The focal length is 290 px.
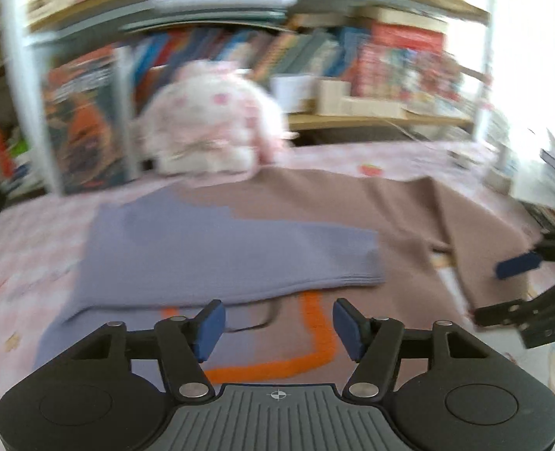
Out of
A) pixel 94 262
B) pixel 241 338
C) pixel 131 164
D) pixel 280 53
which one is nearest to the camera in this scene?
pixel 241 338

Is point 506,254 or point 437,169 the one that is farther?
point 437,169

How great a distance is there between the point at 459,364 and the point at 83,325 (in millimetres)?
282

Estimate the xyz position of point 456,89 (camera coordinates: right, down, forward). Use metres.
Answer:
(0.413, -0.321, 0.526)

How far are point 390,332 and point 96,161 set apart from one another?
18.56 inches

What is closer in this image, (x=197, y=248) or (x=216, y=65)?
(x=197, y=248)

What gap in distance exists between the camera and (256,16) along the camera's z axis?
15.01 inches

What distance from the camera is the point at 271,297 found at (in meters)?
0.242

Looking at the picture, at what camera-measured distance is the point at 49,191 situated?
1.455 ft

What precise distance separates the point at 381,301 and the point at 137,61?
1.749 feet

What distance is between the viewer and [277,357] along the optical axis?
19.8cm

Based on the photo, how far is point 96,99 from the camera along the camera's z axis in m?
0.352

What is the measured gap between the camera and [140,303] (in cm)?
23.7

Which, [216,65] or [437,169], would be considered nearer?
[216,65]

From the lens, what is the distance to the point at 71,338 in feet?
0.660

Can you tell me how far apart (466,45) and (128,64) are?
73.4 cm

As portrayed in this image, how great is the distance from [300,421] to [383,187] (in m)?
0.361

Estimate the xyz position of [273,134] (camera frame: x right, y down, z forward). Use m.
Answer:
(-0.006, -0.135, 0.419)

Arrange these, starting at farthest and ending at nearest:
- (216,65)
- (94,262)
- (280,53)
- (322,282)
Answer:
(280,53) → (216,65) → (94,262) → (322,282)

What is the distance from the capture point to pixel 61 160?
1.291 feet

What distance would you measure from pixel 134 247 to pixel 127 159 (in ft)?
0.575

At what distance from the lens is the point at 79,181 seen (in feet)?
1.337

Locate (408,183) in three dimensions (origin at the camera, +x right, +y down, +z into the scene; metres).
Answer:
(0.184, -0.060, 0.376)
